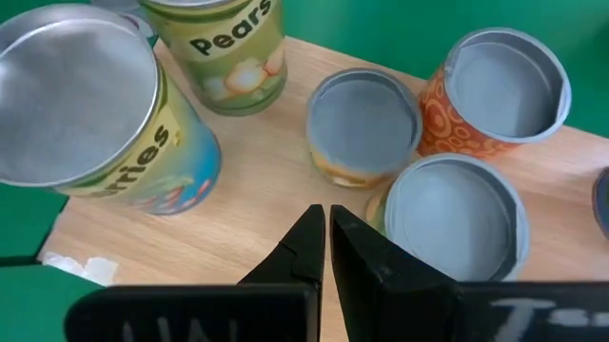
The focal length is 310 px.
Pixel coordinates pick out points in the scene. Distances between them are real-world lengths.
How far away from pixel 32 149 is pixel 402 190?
0.469 feet

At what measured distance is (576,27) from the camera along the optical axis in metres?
0.285

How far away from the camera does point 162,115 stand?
112 millimetres

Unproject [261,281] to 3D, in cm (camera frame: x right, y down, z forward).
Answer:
(-0.8, 2.1, 5.8)

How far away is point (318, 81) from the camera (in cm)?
21.5

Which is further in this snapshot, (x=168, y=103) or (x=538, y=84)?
(x=538, y=84)

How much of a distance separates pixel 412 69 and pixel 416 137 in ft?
0.421

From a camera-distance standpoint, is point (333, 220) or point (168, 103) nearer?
point (333, 220)

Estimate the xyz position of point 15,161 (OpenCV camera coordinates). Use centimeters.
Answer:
(-9.4, -0.2, 10.0)

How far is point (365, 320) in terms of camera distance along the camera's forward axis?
67 millimetres

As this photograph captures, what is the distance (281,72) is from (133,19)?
0.491 ft

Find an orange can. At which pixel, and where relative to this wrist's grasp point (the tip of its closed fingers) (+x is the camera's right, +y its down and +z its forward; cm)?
(500, 90), offset (9.3, -6.0, 5.2)

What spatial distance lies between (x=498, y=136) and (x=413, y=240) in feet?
0.210

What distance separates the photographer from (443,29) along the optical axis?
0.282 metres

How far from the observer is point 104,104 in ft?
0.352

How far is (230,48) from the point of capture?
5.45 inches

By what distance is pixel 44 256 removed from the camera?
0.182 m
